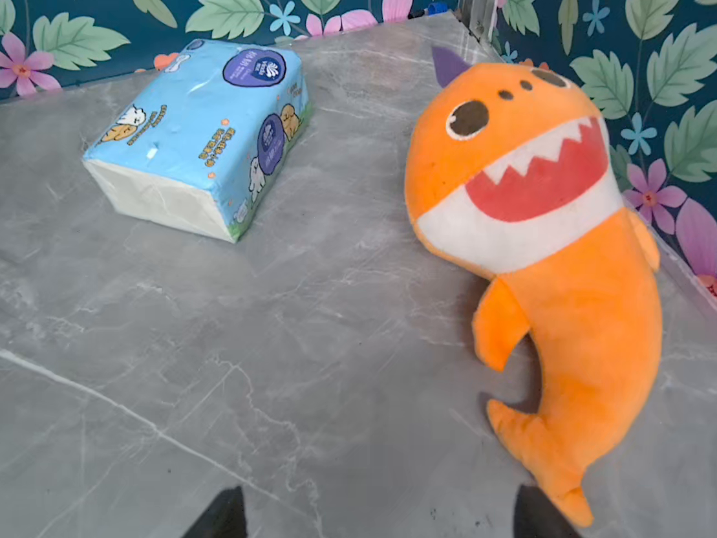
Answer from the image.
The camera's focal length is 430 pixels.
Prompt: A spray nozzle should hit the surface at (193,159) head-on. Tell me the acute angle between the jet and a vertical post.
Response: 7°.

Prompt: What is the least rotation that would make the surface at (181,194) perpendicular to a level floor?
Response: 3°.

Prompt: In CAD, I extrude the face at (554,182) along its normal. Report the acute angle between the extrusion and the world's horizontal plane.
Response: 60°.

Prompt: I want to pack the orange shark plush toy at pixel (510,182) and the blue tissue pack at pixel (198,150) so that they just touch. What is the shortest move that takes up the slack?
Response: 0.10 metres.

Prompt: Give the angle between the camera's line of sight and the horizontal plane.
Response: 56°.

